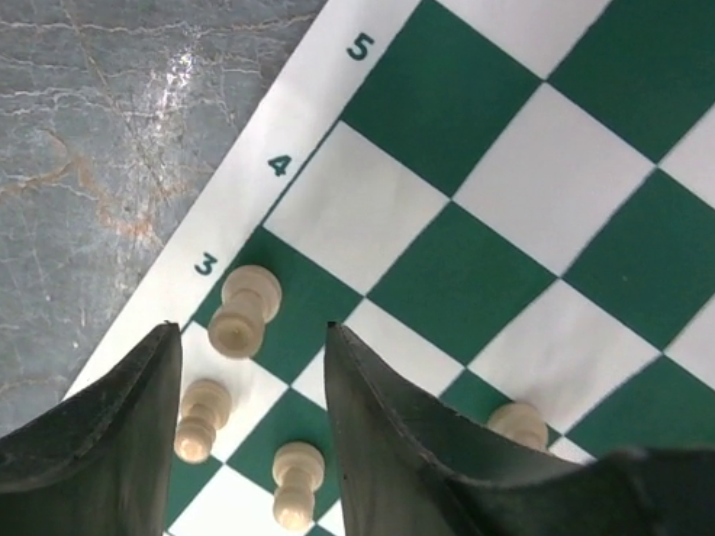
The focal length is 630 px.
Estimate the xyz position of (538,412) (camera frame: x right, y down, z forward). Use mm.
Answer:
(53, 43, 195)

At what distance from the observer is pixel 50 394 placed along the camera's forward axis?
0.636 feet

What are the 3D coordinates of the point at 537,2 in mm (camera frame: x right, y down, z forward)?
(43, -65, 160)

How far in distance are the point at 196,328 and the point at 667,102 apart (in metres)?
0.140

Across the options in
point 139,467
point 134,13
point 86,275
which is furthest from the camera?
point 86,275

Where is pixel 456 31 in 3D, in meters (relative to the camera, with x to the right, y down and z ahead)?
(0.024, -0.059, 0.161)

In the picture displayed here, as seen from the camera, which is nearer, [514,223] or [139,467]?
[139,467]

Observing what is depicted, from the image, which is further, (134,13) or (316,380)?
(316,380)

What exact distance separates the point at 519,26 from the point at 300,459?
0.443ft

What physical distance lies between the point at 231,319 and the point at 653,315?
0.116 m

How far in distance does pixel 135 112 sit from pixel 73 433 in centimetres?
11.1

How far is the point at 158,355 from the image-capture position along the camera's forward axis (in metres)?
0.115

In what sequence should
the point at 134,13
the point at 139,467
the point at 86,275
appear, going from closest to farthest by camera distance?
the point at 139,467 < the point at 134,13 < the point at 86,275

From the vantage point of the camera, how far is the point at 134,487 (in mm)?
88

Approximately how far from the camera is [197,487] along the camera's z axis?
204 millimetres

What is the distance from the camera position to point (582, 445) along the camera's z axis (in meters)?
0.200

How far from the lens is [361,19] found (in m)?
0.159

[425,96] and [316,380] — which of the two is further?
[316,380]

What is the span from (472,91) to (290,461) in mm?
119

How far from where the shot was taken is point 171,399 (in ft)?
0.409

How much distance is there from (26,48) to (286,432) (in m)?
0.137

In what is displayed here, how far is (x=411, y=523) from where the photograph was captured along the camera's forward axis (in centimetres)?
6.8

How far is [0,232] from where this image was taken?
0.176 meters
